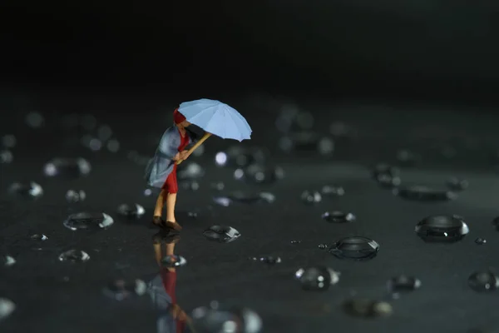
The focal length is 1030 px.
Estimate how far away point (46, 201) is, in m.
0.176
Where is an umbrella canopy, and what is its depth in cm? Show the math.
Pixel: (216, 118)
Edge pixels: (180, 104), (250, 132)
Apparent size = √((250 - 180)² + (132 - 104)²) = 75 px
True size ≈ 1.1 cm
Distance from the camera = focal length · true size / apparent size = 1030 · 1.1 / 75 = 15.1 cm
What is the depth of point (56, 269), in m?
0.145
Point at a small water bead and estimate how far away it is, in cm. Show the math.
Pixel: (424, 193)
Edge pixels: (393, 191), (457, 196)
Apparent size = √((457 - 393)² + (196 - 191)²) = 64 px
True size ≈ 1.2 cm
Distance from the camera = focal length · true size / apparent size = 1030 · 1.2 / 64 = 19.3 cm
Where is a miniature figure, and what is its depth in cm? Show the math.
Pixel: (179, 142)
Edge pixels: (154, 222), (220, 102)
Apparent size = √((220 - 154)² + (222 - 102)²) = 137 px
True size ≈ 2.1 cm
Distance from the camera = focal length · true size / apparent size = 1030 · 2.1 / 137 = 15.8 cm
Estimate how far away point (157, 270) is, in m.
0.145
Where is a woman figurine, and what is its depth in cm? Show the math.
Pixel: (168, 168)
Edge pixels: (160, 226), (177, 108)
Apparent size = √((177 - 160)² + (226 - 108)²) = 119 px
True size ≈ 1.8 cm
Distance from the camera = focal length · true size / apparent size = 1030 · 1.8 / 119 = 15.6 cm
